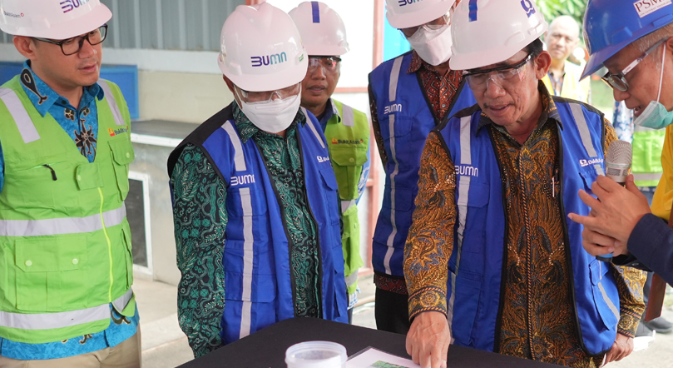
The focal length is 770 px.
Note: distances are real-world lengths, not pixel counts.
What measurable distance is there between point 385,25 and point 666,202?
3835 mm

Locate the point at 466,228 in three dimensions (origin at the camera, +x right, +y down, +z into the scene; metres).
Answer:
(0.34, 0.12, 2.05)

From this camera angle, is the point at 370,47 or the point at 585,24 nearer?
the point at 585,24

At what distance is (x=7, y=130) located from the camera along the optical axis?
2007mm

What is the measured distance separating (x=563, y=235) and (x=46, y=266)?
1354 mm

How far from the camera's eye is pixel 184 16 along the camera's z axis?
19.0 ft

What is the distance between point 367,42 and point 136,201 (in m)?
2.01

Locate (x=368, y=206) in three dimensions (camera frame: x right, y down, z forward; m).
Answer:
(0.22, 0.16, 5.30)

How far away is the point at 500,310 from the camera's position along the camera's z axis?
2010 mm

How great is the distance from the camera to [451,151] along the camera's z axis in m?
2.08

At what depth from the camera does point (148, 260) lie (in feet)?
18.4

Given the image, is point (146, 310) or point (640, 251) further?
point (146, 310)

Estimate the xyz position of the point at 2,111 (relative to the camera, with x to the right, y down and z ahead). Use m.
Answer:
(-0.88, -0.19, 2.03)

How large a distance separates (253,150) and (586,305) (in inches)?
38.3

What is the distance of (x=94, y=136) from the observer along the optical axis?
7.23 feet

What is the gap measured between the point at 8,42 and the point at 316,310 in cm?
595

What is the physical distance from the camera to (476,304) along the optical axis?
6.67 feet

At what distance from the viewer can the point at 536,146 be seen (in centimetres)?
200

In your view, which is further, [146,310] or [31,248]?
[146,310]

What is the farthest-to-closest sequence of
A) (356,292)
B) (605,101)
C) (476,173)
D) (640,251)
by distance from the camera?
1. (605,101)
2. (356,292)
3. (476,173)
4. (640,251)

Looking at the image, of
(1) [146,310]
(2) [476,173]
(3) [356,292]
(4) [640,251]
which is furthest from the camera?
(1) [146,310]

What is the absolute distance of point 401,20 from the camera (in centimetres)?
271

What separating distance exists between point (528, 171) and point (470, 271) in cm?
30
